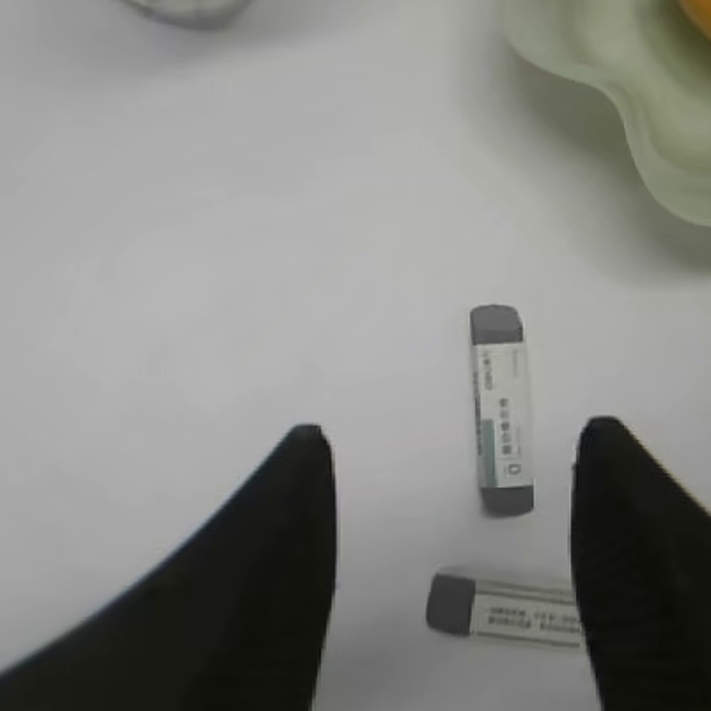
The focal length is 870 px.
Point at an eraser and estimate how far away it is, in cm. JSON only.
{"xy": [504, 415], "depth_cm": 26.5}
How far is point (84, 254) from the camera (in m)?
0.26
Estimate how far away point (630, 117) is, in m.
0.25
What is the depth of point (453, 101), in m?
0.29
